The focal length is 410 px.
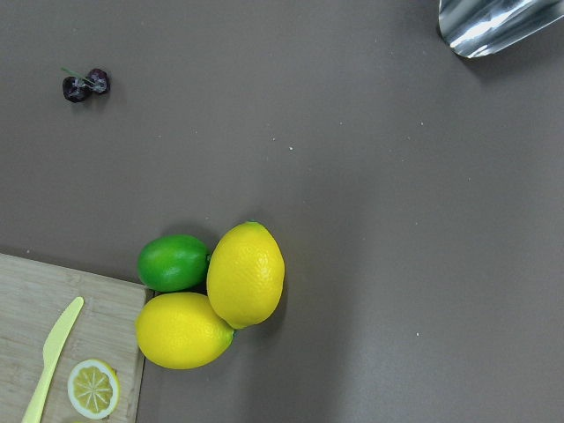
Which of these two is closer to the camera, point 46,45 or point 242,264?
point 242,264

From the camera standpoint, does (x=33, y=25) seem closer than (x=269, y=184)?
No

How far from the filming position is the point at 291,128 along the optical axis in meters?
0.39

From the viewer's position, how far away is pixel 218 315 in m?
0.36

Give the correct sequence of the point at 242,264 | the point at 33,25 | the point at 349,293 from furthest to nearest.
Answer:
the point at 33,25
the point at 349,293
the point at 242,264

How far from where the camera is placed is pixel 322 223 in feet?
1.24

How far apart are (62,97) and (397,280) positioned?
410 millimetres

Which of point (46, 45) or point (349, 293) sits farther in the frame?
point (46, 45)

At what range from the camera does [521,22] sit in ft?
1.06

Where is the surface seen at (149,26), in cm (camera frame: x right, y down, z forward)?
(-14.2, -19.5, 43.3)

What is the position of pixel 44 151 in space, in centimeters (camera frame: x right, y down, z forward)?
(-27.1, -6.7, 46.3)

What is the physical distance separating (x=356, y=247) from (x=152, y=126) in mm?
244

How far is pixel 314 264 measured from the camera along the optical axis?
37.7 cm

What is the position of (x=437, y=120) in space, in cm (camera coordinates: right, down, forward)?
(13.4, -7.8, 35.4)

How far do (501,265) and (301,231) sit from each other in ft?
0.56

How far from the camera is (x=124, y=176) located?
1.423 ft

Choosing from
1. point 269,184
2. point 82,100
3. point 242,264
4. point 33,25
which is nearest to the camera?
point 242,264

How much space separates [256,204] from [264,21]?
17.9 centimetres

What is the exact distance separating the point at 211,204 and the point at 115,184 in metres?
0.11

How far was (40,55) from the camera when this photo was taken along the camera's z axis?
0.47 m

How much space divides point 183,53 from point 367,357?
0.35 m

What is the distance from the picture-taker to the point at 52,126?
0.46 m

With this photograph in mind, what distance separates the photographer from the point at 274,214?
1.275 ft
